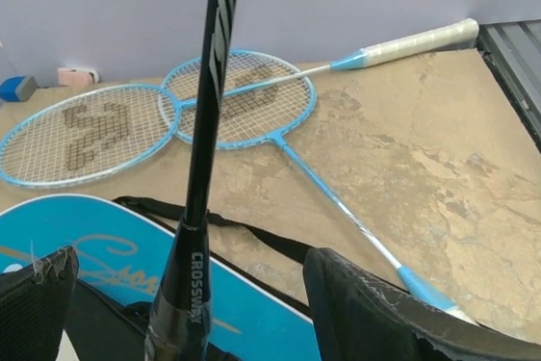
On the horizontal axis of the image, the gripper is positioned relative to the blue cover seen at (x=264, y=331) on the left.
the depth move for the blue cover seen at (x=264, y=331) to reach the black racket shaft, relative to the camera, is closer
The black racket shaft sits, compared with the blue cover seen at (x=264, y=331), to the left in the photo.
